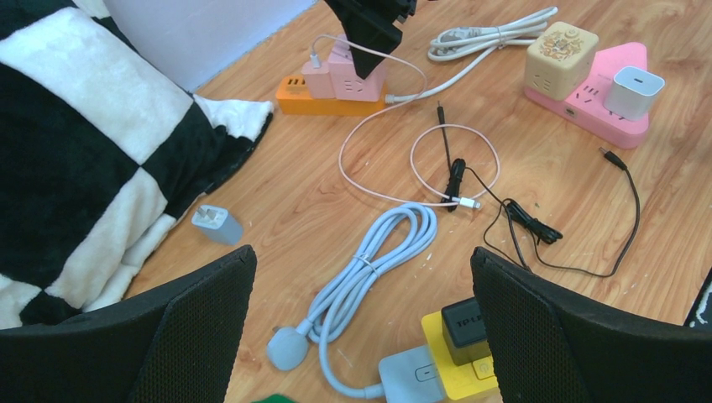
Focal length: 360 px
[request] Using column numbers that increase to the right, is the column of the orange power strip @ (297, 104) the bigger number compared with the black adapter @ (463, 325)?
A: no B: yes
[reply] A
[request] If the black adapter @ (463, 325) slides right in the image, does the sideways gap between it and the orange power strip @ (297, 104) get smaller?
A: no B: yes
[reply] A
[request] Using the usual image convention with the origin at the top-left corner, which has a smaller row index: the orange power strip @ (297, 104) or the black adapter @ (463, 325)?
A: the orange power strip B: the black adapter
[reply] A
